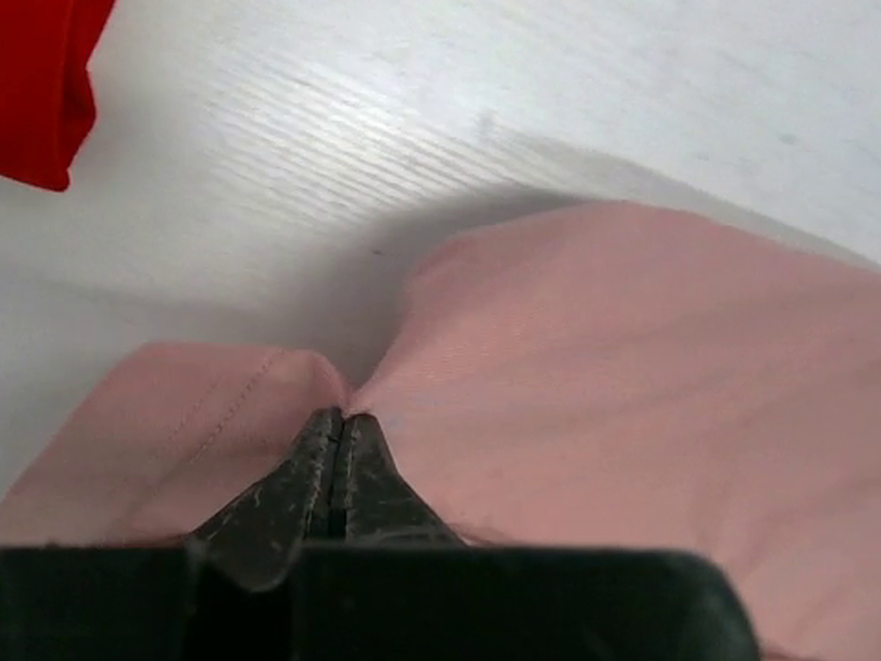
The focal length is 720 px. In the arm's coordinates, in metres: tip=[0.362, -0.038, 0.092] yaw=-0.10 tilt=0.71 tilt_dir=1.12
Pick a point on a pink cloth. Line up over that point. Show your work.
Pink cloth: at (603, 374)
Going straight down, the gripper lands at: (291, 356)
Gap right in the picture ~ 0.109 m
Gap up in the picture ~ -0.014 m
Picture right, in the arm's axes = (cos(yaw), sin(yaw)) = (cos(-0.10), sin(-0.10)) = (0.995, -0.100)
Picture up, in the arm's axes = (-sin(yaw), cos(yaw)) = (0.100, 0.995)
Move = gap right * picture right + gap up * picture up = 0.109 * (0.995, -0.100) + (-0.014) * (0.100, 0.995) = (0.107, -0.025) m
Target = tip + move = (0.362, -0.038) + (0.107, -0.025) = (0.469, -0.063) m
Length of the move = sqrt(0.107**2 + (-0.025)**2) = 0.110 m
Already lined up (within 0.02 m)? 0.110 >= 0.02, so no
